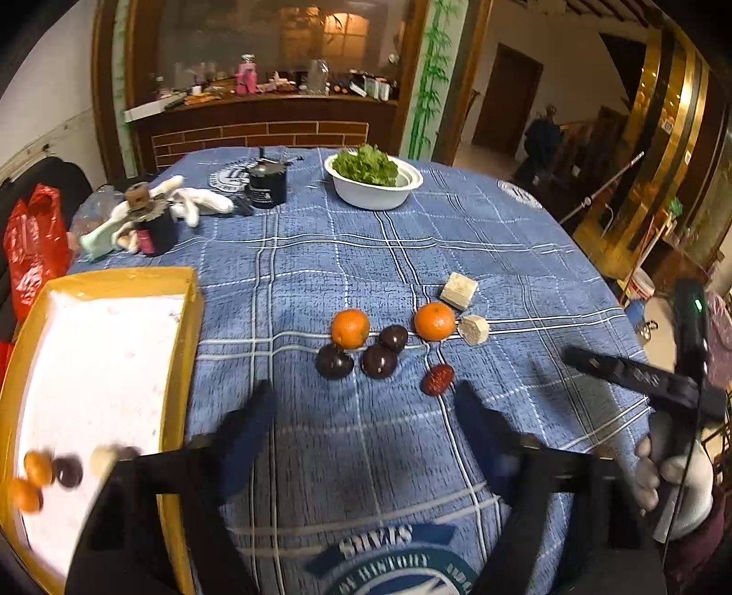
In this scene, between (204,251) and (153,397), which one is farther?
(204,251)

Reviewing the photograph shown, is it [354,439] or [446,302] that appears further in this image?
[446,302]

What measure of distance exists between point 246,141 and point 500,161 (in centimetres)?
397.5

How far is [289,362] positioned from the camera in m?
0.22

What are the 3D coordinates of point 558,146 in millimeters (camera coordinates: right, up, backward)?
(2062, 1713, -2085)

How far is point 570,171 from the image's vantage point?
2390mm

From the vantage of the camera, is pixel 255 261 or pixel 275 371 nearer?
pixel 275 371

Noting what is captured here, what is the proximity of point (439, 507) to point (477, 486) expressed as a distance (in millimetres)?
35

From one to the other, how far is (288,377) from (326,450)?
0.210ft

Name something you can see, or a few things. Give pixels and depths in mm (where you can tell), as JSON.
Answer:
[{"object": "black cup", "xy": [268, 186], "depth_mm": 348}, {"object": "red date", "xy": [438, 379], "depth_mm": 211}, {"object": "red bag", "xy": [32, 243]}, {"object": "dark jar", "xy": [153, 224], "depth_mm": 251}, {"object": "yellow-rimmed tray", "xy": [183, 321], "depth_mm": 186}]

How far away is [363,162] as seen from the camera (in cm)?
38.0

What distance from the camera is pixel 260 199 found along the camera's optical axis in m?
0.36

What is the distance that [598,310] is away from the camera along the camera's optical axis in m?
0.32

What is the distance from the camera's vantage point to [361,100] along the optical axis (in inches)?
33.87

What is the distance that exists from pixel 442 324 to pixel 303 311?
12.4 cm

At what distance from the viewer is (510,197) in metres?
0.53

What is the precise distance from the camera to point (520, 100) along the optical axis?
315.2cm

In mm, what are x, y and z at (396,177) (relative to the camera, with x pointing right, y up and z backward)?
(53, 215, -427)
